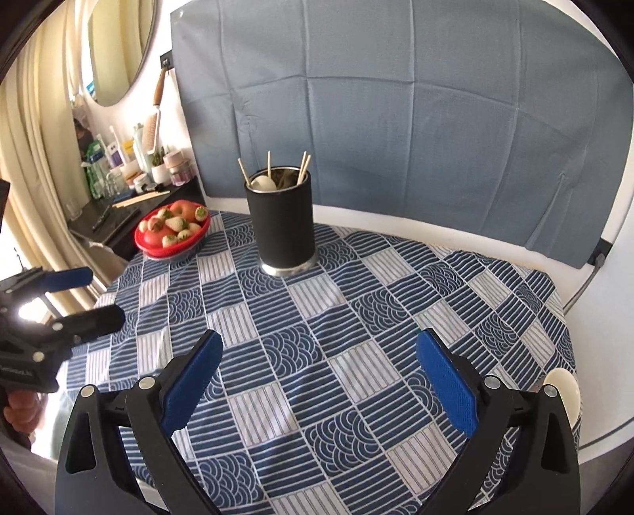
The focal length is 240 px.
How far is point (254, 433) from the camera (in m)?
0.237
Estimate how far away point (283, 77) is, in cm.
38.5
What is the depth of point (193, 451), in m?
0.210
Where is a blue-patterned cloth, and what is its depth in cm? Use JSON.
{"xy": [320, 413], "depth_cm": 25.7}
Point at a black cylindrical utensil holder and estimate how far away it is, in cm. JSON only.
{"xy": [280, 215], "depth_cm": 35.3}
